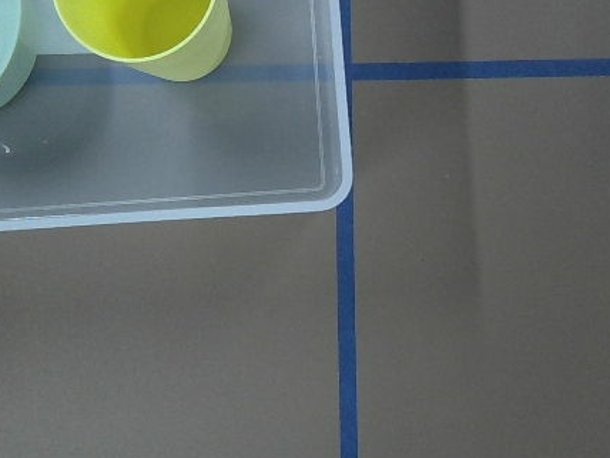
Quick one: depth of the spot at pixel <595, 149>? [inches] 14.5 inches
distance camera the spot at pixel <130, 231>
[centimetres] 38.5 centimetres
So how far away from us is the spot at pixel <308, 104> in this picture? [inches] 14.9 inches
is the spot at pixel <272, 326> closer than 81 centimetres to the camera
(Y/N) Y
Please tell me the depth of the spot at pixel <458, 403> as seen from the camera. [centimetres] 37.1 centimetres
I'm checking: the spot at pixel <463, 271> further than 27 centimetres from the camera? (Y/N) Y
